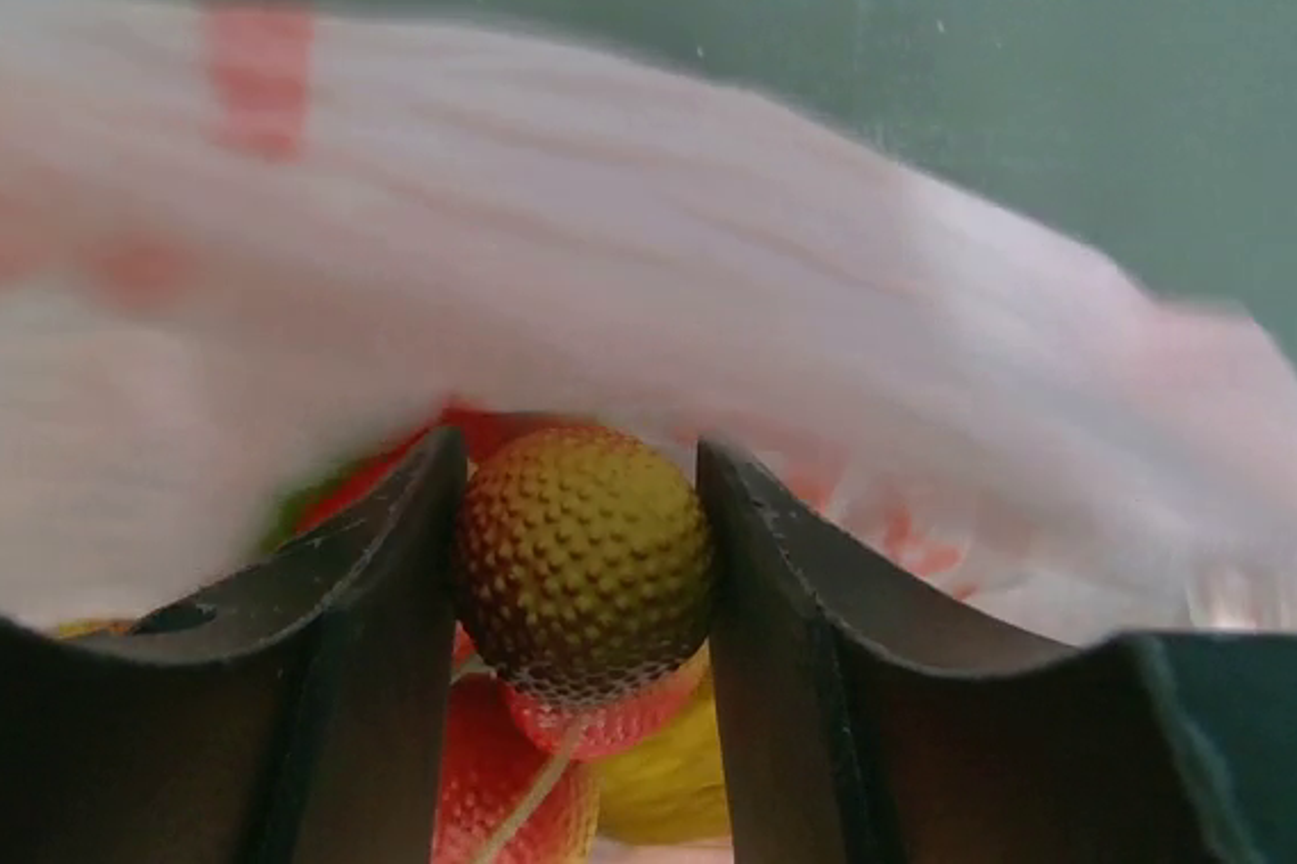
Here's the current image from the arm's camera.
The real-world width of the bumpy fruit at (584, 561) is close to 1.4 inches.
